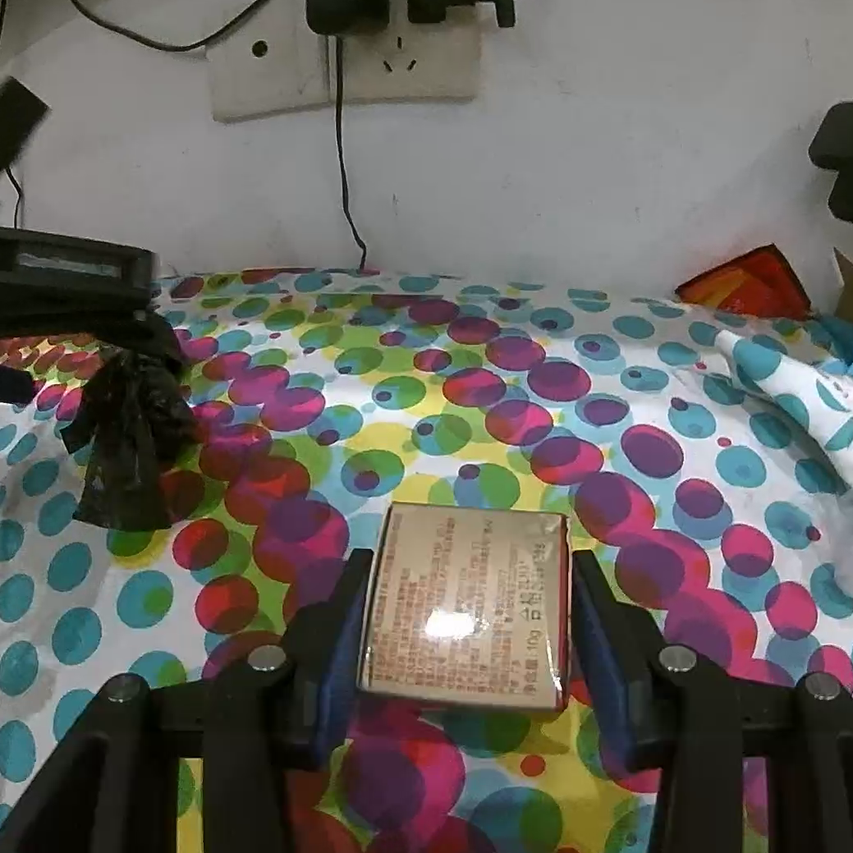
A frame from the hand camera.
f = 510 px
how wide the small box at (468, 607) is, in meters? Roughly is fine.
Approximately 0.04 m
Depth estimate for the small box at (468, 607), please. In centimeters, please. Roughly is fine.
Approximately 10 cm
